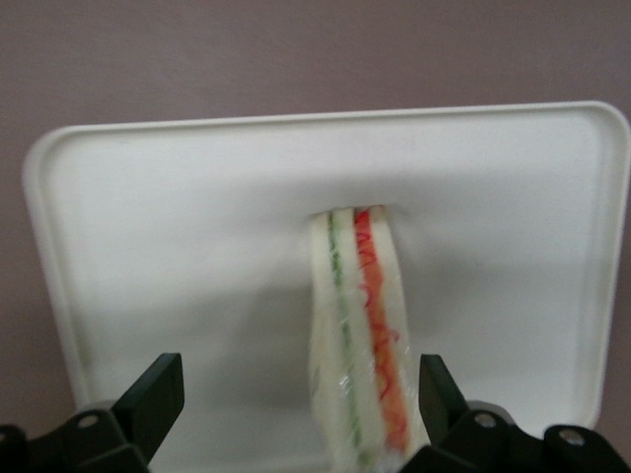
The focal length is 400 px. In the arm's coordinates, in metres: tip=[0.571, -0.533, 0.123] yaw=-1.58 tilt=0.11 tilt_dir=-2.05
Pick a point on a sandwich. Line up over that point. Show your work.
Sandwich: pixel (359, 328)
Going straight down, the gripper lands at: (298, 270)
Error right in the image: about 0.029 m
Error up in the image: about -0.008 m
Image right, in the arm's axes = (cos(yaw), sin(yaw)) = (cos(-1.58), sin(-1.58)) = (-0.009, -1.000)
Image up, in the arm's axes = (-sin(yaw), cos(yaw)) = (1.000, -0.009)
Move = error right * image right + error up * image up = 0.029 * (-0.009, -1.000) + (-0.008) * (1.000, -0.009) = (-0.008, -0.029) m
Goal = tip + move = (0.571, -0.533) + (-0.008, -0.029) = (0.563, -0.562) m
Distance to move = sqrt((-0.008)^2 + (-0.029)^2) = 0.030 m
Lined up before moving (within 0.02 m)? 0.030 >= 0.02, so no
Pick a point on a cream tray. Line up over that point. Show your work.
Cream tray: pixel (185, 246)
Going straight down, the gripper lands at: (298, 270)
Error right in the image: about -0.073 m
Error up in the image: about 0.020 m
Image right, in the arm's axes = (cos(yaw), sin(yaw)) = (cos(-1.58), sin(-1.58)) = (-0.009, -1.000)
Image up, in the arm's axes = (-sin(yaw), cos(yaw)) = (1.000, -0.009)
Move = error right * image right + error up * image up = -0.073 * (-0.009, -1.000) + 0.020 * (1.000, -0.009) = (0.021, 0.073) m
Goal = tip + move = (0.571, -0.533) + (0.021, 0.073) = (0.592, -0.460) m
Distance to move = sqrt(0.021^2 + 0.073^2) = 0.076 m
Lined up before moving (within 0.02 m)? 0.076 >= 0.02, so no
